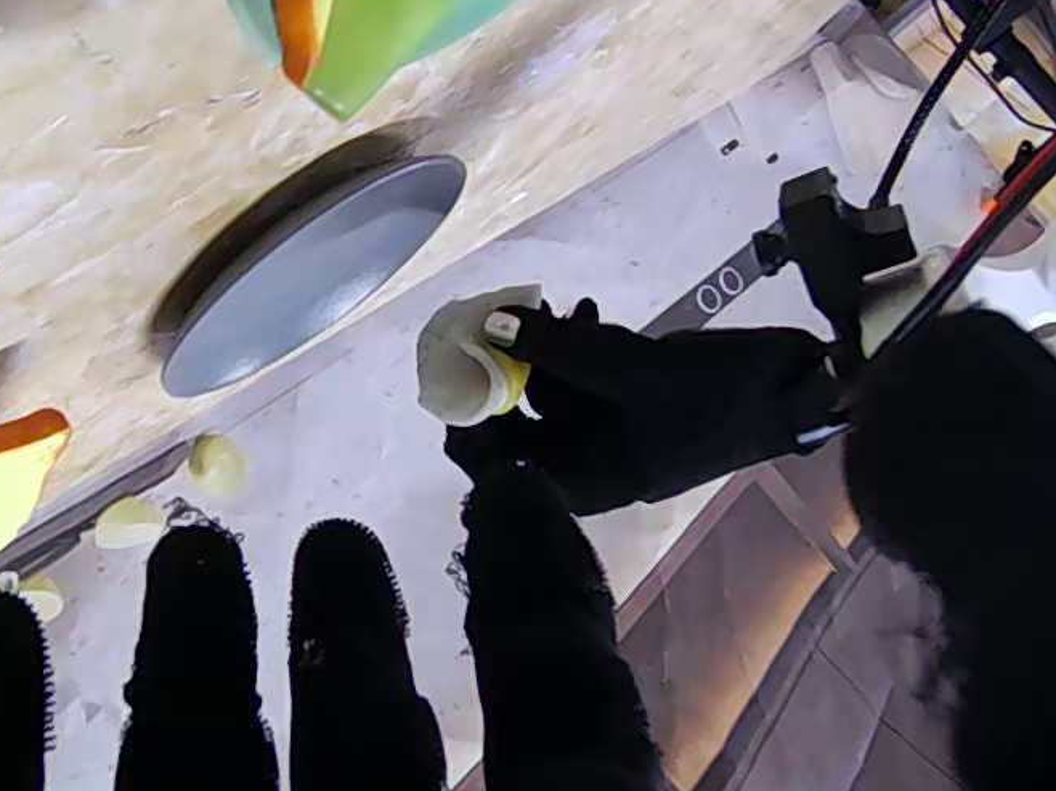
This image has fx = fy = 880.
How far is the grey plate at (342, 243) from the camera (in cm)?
40.5
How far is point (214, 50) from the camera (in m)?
0.238
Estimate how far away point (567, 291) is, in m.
0.820
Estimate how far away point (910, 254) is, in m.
0.302
